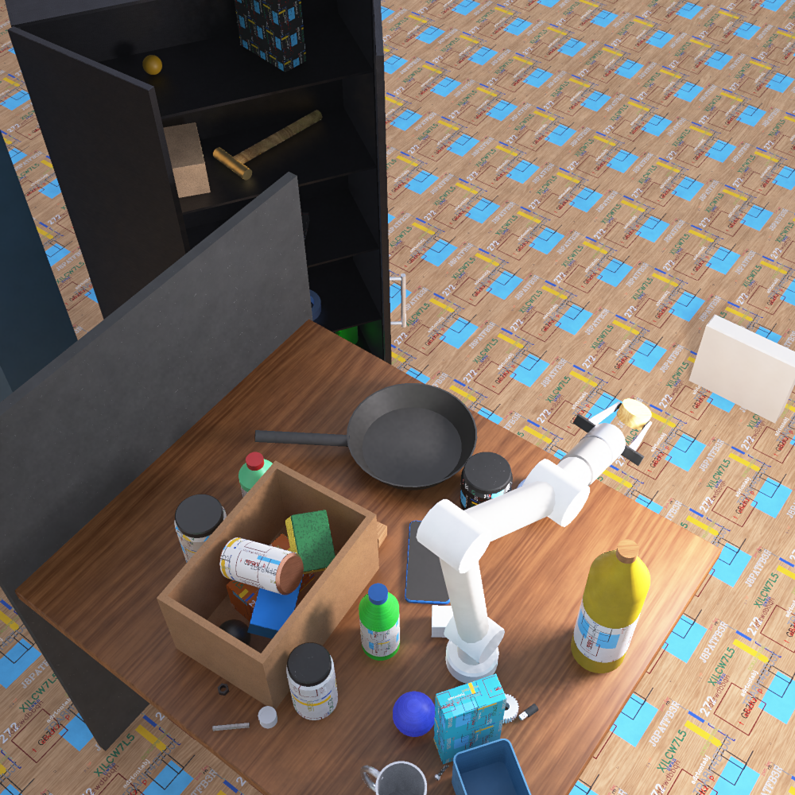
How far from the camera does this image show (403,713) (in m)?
1.583

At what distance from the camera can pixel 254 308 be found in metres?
1.993

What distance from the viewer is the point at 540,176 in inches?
140.51

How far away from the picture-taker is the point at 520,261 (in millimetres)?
3312

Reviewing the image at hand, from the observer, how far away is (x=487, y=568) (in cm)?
180.7

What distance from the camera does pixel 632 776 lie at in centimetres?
229.3

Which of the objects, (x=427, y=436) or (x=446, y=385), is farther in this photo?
(x=446, y=385)

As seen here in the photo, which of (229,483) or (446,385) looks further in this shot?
(446,385)

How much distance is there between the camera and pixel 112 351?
5.599ft

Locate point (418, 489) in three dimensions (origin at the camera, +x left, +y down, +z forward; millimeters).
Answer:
(-38, 166, 1901)

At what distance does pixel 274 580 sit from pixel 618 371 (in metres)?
1.684

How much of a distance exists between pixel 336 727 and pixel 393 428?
1.920 ft

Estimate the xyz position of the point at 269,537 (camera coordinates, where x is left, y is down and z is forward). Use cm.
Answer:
(22.2, 24.4, 183.1)

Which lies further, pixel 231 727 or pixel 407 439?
pixel 407 439

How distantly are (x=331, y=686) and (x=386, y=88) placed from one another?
9.199ft

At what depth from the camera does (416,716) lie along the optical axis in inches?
62.12

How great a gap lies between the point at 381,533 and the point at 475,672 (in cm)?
29.8
